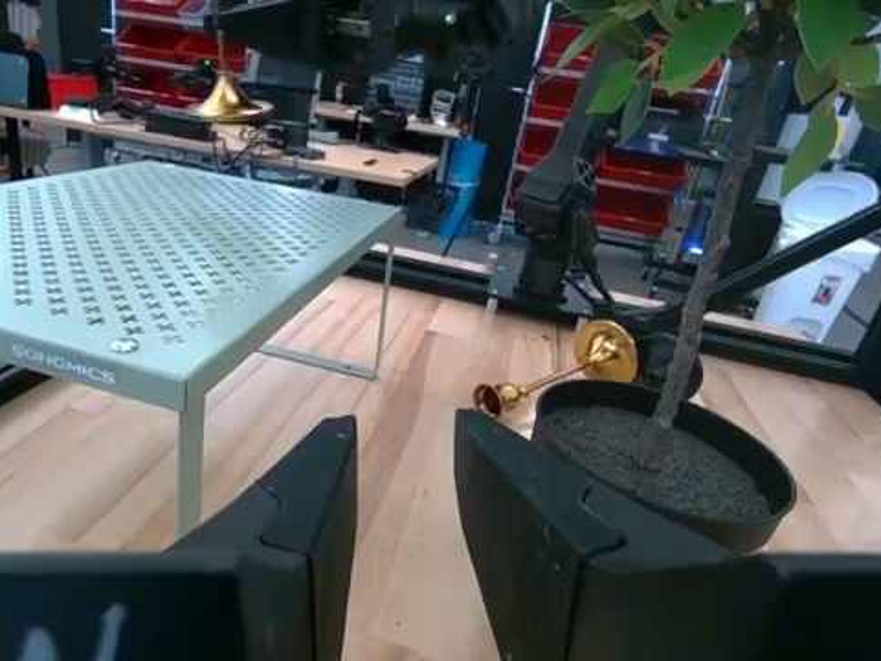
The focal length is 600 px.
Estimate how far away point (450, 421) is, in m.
0.475
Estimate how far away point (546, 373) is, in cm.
58.3
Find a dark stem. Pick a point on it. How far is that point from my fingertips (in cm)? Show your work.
Where the fingertips would meet: at (410, 439), depth ≈ 11.0 cm
Dark stem: at (747, 120), depth ≈ 23.5 cm
Ahead = object depth - fingertip depth = 23.5 - 11.0 = 12.5 cm
Right of the fingertips ≈ 14.7 cm
Down from the fingertips ≈ -10.5 cm
Total distance = √(ahead² + right² + down²) = √(12.5² + 14.7² + (-10.5)²) = 22.0 cm
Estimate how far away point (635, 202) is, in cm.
406.7
